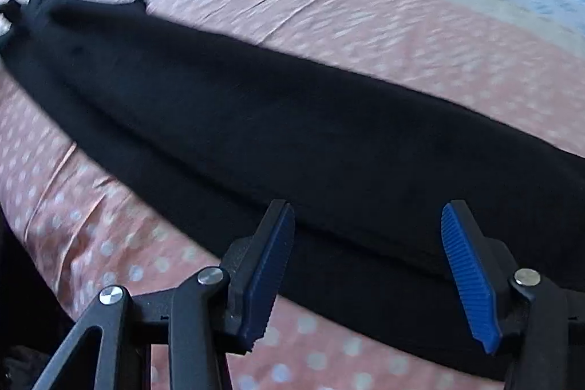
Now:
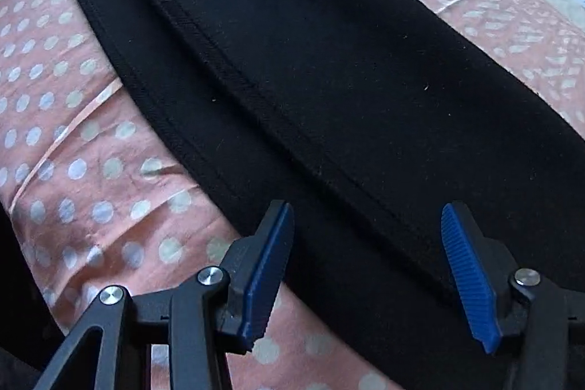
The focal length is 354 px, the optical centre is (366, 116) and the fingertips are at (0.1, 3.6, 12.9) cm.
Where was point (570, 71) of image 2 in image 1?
[401, 32]
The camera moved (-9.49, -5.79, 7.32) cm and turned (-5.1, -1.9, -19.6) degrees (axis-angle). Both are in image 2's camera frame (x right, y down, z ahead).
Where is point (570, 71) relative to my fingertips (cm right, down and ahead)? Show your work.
In image 1: (401, 32)
Lens distortion: too large to triangulate
Depth by eye: about 26.0 cm
Right of the camera: about 17.2 cm
Down from the camera: about -3.8 cm
Offset = (right, down, depth) - fingertips = (17.2, -3.8, 26.0) - (0.1, 3.6, 12.9) = (17.1, -7.4, 13.1) cm
Between the fingers? no
